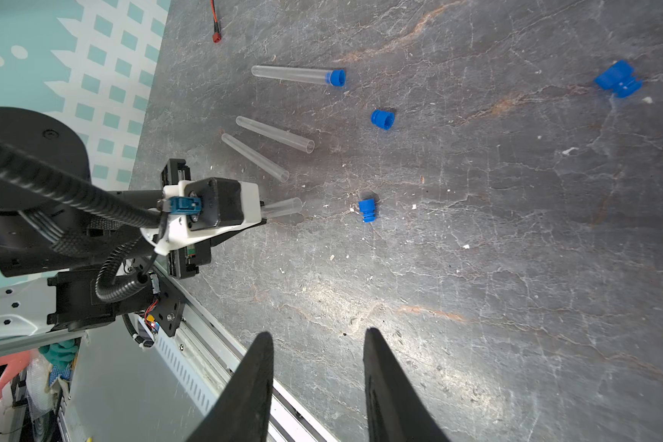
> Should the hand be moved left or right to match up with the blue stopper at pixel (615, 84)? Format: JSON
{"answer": "right"}
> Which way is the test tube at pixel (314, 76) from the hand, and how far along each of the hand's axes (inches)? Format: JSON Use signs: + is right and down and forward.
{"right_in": -0.1, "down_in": -3.2, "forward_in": 11.6}
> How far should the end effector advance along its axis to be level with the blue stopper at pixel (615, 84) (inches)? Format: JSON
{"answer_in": 5.0}
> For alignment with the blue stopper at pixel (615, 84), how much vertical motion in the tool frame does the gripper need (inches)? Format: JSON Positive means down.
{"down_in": -3.1}
